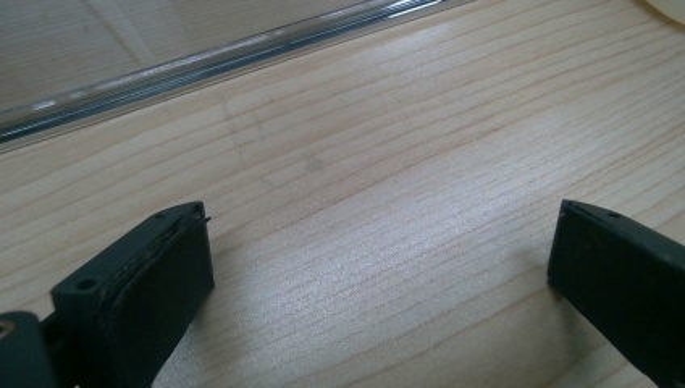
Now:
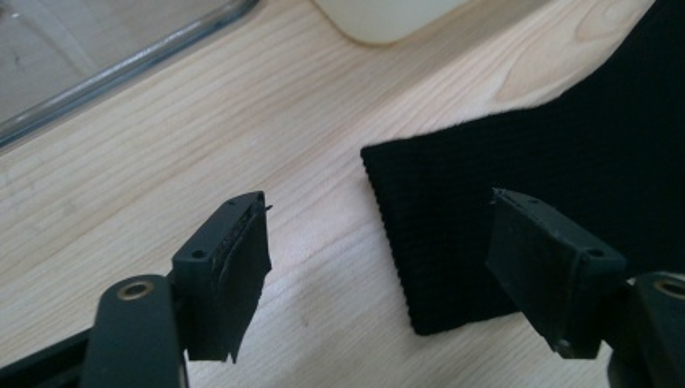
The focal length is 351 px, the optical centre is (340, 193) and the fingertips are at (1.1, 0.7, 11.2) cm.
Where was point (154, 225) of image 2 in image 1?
[441, 207]
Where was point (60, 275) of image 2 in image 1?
[308, 253]
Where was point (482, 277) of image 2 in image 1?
out of view
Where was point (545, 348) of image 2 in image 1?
out of view
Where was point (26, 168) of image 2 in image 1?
[251, 104]
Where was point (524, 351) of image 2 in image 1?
out of view
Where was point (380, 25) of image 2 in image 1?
out of view
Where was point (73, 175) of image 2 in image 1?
[315, 122]
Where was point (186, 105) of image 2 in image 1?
[459, 64]
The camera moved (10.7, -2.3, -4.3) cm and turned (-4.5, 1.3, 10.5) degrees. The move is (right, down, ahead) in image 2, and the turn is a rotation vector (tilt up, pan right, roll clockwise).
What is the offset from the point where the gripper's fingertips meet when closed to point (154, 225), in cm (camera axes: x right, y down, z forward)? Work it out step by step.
In image 1: (441, 207)
Lens distortion: small
Without the rotation = (441, 207) rotated by (4.5, -1.3, -10.5) degrees = (431, 162)
Disparity in x = 431 - 154 = 277 px
Pixels from centre = 431 - 340 = 91 px
Depth = (focal length · move right - pixels from centre · move ahead) / disparity = (351 · 10.7 - 91 · (-4.3)) / 277 = (3755.7 - (-391.3)) / 277 = 4147 / 277 = 15.0 cm
Right of the camera = (x - centre x) · depth / focal length = (154 - 340) · 15.0 / 351 = -7.9 cm
Down from the camera = (y - centre y) · depth / focal length = (225 - 193) · 15.0 / 351 = 1.4 cm
From the fingertips = (right, down, depth) - fingertips = (-7.9, 1.4, 15.0) - (1.1, 0.7, 11.2) = (-9.0, 0.7, 3.8) cm
Between the fingers? no
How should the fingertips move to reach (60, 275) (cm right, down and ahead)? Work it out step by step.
In image 1: (308, 253)
Lens distortion: small
Without the rotation = (308, 253) rotated by (4.5, -1.3, -10.5) degrees = (309, 231)
Disparity in x = 309 - 60 = 249 px
Pixels from centre = 309 - 340 = -31 px
Depth = (focal length · move right - pixels from centre · move ahead) / disparity = (351 · 10.7 - (-31) · (-4.3)) / 249 = (3755.7 - 133.3) / 249 = 3622.4 / 249 = 14.5 cm
Right of the camera ≈ -11.7 cm
Down from the camera ≈ 3.5 cm
From the fingertips = (right, down, depth) - fingertips = (-11.7, 3.5, 14.5) - (1.1, 0.7, 11.2) = (-12.8, 2.8, 3.3) cm
Between the fingers? no
